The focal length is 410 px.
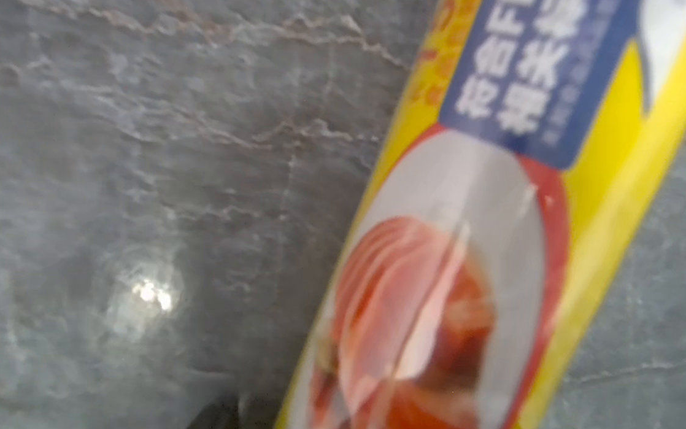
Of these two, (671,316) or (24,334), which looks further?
(671,316)

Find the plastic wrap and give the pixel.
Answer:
(518, 146)

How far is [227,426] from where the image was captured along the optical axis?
94mm

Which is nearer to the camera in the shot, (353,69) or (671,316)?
(353,69)

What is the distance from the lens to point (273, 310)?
0.306ft

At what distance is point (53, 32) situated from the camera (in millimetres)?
73

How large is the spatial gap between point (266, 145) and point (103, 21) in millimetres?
36

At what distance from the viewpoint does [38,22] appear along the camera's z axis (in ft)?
0.237

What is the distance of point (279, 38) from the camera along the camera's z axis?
7.8cm

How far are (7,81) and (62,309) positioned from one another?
0.043 m

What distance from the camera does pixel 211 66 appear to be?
78mm

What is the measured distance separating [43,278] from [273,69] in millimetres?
61

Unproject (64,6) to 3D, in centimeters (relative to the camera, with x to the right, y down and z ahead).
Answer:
(-5.0, -3.5, 7.2)

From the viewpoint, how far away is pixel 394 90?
83 millimetres

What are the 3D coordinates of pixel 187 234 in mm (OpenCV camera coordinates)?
(-32, 4, 86)

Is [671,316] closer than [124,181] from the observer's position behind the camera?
No

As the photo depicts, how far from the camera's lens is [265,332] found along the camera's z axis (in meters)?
0.095

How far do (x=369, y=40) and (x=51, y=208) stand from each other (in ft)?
0.228
